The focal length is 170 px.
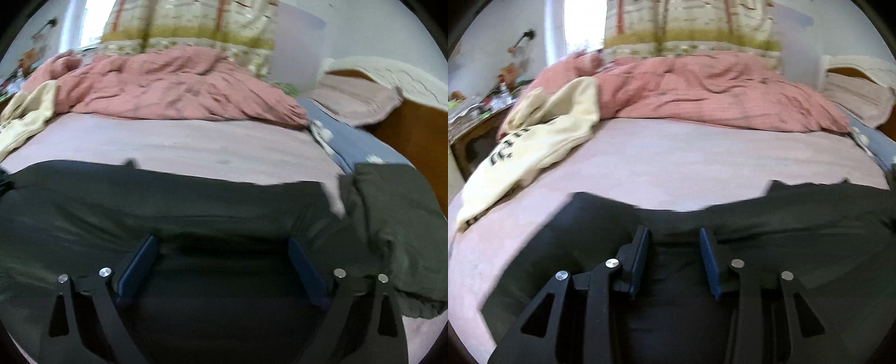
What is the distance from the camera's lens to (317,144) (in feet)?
1.43

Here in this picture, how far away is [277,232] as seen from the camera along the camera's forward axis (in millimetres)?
132

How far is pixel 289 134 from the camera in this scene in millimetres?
433

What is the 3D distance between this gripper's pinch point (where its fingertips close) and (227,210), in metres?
0.03

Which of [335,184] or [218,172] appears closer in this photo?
[218,172]

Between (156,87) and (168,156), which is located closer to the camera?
(168,156)

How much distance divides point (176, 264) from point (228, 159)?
0.666 feet

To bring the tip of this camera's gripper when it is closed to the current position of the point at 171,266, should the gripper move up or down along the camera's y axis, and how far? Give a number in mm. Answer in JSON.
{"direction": "down", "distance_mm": 21}

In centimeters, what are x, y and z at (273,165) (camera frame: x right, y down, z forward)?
(8.9, -4.1, 29.8)

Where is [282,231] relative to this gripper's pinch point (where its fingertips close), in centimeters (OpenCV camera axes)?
(4.7, -0.1, 0.3)

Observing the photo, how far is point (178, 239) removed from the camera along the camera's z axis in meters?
0.12

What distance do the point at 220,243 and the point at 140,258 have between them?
0.06 meters

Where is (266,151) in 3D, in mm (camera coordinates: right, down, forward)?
(85, -74, 335)

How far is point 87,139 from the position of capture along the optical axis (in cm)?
27.5

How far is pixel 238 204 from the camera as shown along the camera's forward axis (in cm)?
15.4

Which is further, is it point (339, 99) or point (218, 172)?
point (339, 99)

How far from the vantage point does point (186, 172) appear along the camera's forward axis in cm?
24.0

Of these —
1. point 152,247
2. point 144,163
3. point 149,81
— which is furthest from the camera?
point 149,81

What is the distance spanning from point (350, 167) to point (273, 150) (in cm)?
19.3

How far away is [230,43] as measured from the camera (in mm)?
777

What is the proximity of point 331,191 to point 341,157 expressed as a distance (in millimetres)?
166

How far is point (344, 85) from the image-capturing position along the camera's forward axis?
58.5 centimetres

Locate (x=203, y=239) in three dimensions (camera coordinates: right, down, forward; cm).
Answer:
(-1.5, 3.9, 12.7)

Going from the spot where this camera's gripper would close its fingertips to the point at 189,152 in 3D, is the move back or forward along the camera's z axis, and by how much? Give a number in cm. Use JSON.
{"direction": "forward", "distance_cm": 15.6}

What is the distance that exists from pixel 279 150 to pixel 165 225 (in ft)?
0.98

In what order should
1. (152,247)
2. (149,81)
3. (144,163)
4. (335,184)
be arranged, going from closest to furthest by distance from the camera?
(152,247) < (144,163) < (335,184) < (149,81)

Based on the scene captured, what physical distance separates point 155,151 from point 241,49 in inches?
38.32
